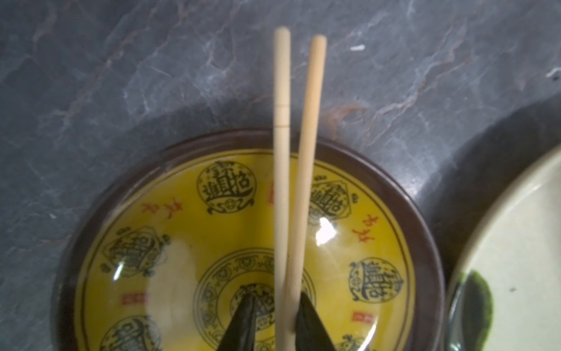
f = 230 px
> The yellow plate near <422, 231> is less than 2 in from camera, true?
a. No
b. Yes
a
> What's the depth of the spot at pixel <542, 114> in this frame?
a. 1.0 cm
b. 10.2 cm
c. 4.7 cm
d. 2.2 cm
b
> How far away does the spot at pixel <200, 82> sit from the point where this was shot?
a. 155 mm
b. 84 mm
b
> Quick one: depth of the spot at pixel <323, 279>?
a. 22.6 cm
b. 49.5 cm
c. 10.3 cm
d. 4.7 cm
c
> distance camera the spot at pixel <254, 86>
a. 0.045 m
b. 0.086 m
b
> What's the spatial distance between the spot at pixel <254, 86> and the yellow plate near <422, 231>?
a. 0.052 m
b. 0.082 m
b
